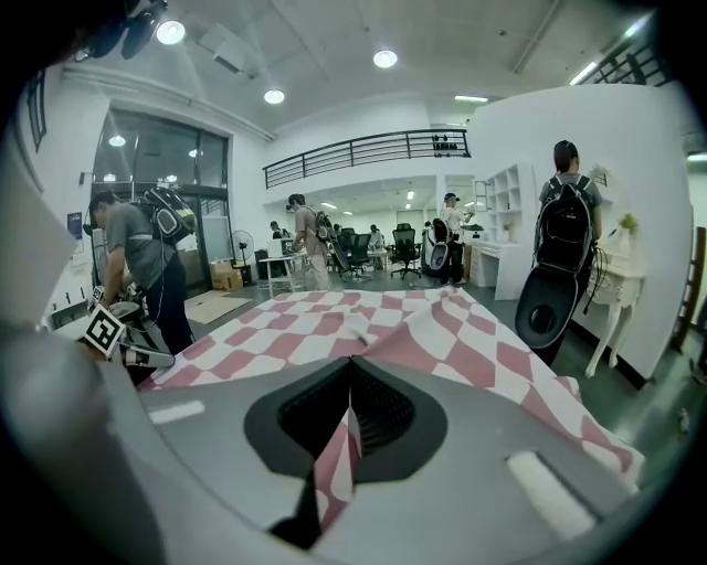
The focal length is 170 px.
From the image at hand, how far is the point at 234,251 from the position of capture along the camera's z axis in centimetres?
417.3

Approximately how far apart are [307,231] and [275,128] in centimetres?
510.4

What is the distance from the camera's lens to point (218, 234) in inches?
150.61

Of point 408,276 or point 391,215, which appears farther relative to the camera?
point 391,215

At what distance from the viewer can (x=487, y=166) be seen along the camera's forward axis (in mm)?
2459

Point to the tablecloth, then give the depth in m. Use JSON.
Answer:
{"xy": [330, 321], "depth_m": 0.425}

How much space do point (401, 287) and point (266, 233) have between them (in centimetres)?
472.8

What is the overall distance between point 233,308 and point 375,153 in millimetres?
4778

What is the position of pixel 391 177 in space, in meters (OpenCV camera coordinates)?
(0.961, -2.489, 3.743)

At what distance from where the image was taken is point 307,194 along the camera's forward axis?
462.7 centimetres

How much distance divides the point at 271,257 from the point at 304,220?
29.68 inches

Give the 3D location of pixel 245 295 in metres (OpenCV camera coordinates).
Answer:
(-2.198, 0.365, 3.107)

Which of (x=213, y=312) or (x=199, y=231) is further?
(x=199, y=231)

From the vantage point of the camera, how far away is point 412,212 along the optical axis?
6.914 m

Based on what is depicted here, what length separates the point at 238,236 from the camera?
3.864 metres

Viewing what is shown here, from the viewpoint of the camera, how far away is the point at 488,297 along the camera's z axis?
2027 millimetres

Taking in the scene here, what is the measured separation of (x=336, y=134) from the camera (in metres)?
3.891

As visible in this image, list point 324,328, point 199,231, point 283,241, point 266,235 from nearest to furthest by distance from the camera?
1. point 324,328
2. point 283,241
3. point 199,231
4. point 266,235
